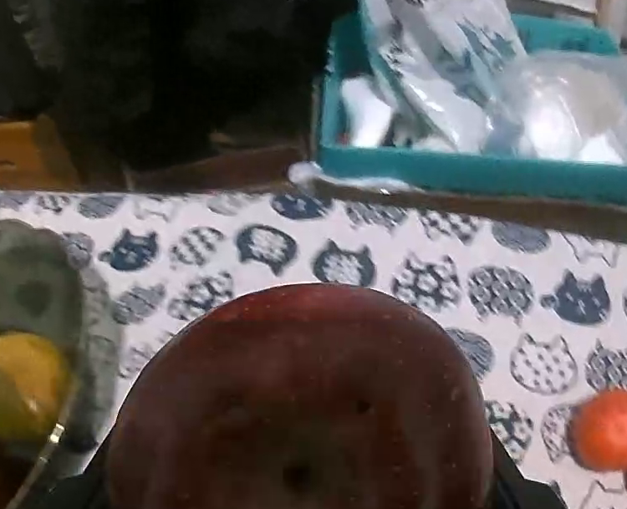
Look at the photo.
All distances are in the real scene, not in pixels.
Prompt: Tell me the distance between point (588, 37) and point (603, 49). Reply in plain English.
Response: About 27 mm, straight-line.

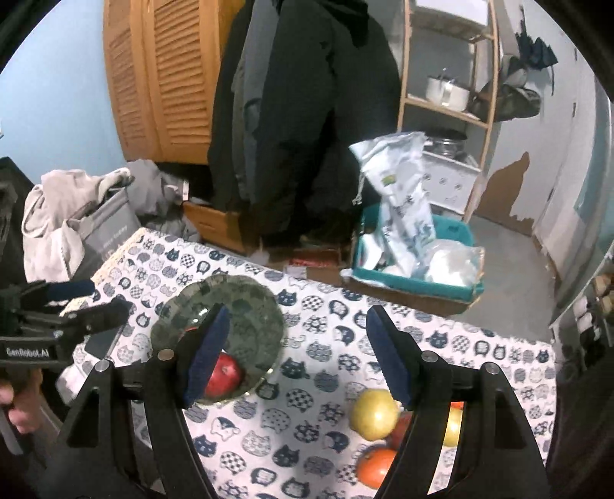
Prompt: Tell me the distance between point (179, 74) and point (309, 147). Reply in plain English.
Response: About 551 mm, straight-line.

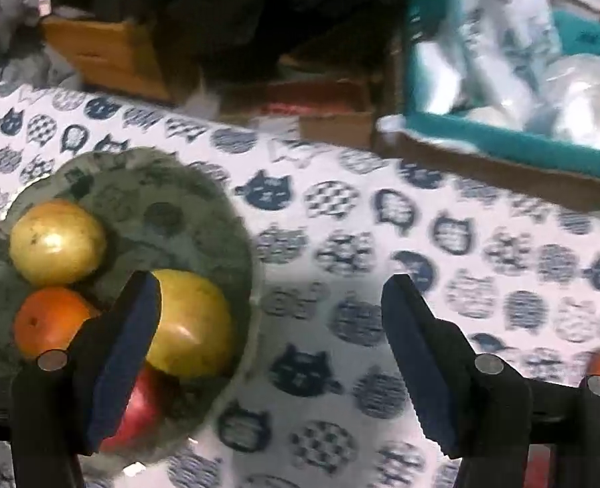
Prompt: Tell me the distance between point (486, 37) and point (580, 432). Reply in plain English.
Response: About 463 mm, straight-line.

